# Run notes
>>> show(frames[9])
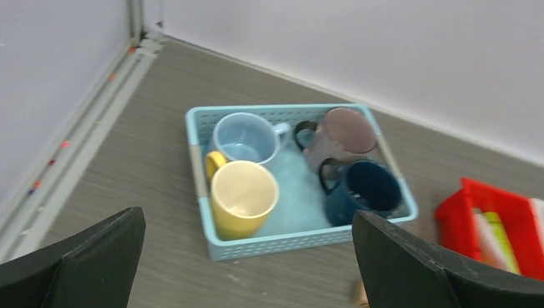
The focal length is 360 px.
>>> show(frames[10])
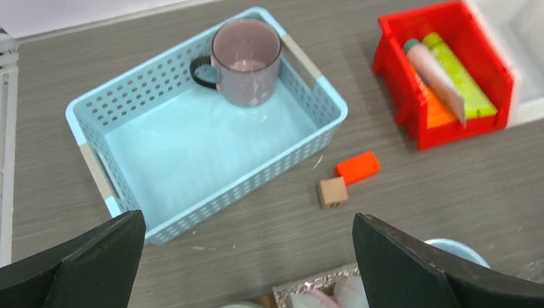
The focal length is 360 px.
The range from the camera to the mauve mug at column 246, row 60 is 506 millimetres.
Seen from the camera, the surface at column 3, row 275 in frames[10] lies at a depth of 75 millimetres.
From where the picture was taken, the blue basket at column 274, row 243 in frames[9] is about 448 millimetres away.
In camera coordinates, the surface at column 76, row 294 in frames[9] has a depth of 89 millimetres.
